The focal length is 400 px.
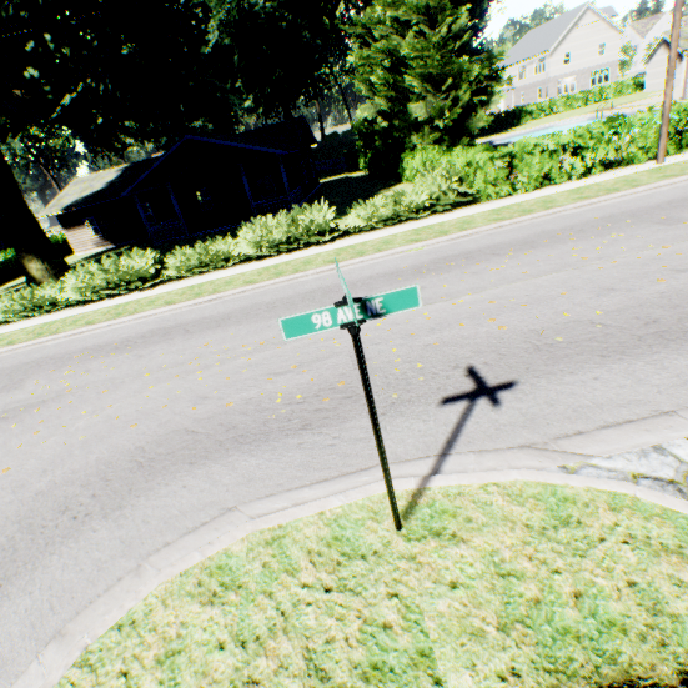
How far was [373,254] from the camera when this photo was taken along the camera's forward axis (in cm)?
1228

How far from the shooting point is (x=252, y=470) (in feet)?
16.3

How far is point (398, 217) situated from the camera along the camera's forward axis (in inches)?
603

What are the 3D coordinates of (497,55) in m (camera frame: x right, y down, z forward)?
(14.97, -28.32, 39.66)

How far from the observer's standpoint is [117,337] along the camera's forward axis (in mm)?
10858

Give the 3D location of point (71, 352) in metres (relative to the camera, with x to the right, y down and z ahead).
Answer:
(-7.45, 0.24, 10.57)

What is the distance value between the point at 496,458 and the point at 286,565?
239cm

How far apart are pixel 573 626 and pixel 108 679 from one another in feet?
11.4

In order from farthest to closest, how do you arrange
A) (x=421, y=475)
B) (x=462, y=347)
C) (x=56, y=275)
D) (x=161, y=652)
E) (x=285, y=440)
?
1. (x=56, y=275)
2. (x=462, y=347)
3. (x=285, y=440)
4. (x=421, y=475)
5. (x=161, y=652)

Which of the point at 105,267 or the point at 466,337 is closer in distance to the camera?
the point at 466,337

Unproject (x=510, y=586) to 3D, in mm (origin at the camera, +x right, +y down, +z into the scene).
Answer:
(1254, 1841, 3123)

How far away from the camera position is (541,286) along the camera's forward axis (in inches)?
311

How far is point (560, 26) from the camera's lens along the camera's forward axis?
58.9 m

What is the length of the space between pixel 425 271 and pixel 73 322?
1152 cm

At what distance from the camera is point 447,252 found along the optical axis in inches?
439

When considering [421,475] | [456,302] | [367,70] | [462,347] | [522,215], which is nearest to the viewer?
[421,475]

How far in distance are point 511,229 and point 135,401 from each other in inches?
425

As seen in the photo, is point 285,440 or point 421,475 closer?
point 421,475

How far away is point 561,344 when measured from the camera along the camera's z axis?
6.01m

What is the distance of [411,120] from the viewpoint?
2495 centimetres

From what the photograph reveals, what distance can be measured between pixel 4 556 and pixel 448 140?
25.9 m

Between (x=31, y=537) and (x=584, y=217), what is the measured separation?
13.6 m

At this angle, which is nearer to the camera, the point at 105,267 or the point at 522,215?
the point at 522,215
